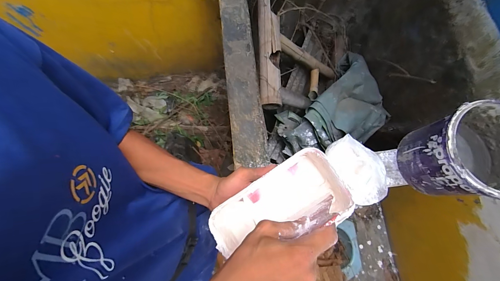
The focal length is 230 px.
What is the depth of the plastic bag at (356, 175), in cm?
56.6
